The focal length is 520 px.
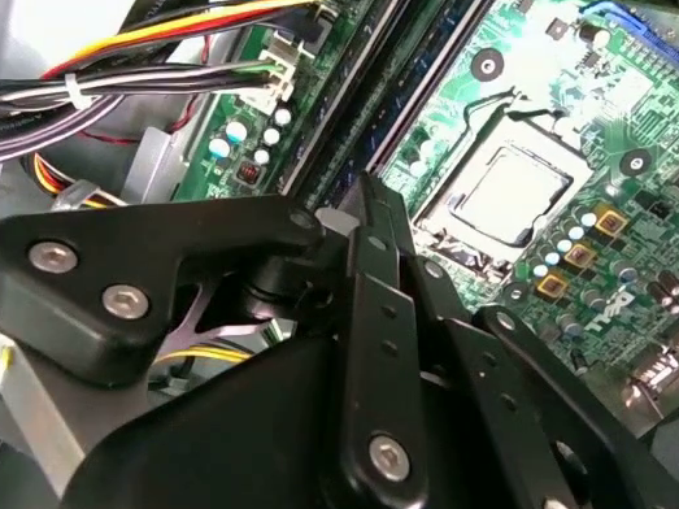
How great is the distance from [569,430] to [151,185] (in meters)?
0.181

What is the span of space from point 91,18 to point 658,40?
20.4cm

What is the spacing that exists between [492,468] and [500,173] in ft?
0.486

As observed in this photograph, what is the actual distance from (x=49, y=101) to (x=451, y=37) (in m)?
0.125

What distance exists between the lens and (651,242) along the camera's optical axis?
0.738 feet

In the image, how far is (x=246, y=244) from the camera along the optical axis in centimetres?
10.3

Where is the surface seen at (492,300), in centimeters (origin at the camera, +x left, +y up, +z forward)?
(-7.2, -2.1, 24.2)

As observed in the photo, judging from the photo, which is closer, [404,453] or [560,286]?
[404,453]

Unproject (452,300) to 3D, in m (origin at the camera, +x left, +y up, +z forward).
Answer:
(-0.027, -0.011, 0.123)

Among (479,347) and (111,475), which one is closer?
(111,475)

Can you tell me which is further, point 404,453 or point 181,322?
point 181,322

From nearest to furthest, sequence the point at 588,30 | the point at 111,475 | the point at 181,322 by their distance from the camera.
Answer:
the point at 111,475 < the point at 181,322 < the point at 588,30

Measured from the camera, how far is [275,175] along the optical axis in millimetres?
201

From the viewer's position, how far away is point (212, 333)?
11.0 centimetres

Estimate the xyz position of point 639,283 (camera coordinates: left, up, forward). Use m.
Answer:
(-0.138, -0.013, 0.237)

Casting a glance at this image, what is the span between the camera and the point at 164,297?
78mm

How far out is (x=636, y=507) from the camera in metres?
0.084

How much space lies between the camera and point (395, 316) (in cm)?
9.6

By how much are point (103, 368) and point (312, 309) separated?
51 mm

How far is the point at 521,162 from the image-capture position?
0.201 m

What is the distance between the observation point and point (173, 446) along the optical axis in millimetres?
61

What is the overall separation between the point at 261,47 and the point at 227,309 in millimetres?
109

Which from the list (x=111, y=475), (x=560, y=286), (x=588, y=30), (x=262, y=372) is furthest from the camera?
(x=560, y=286)
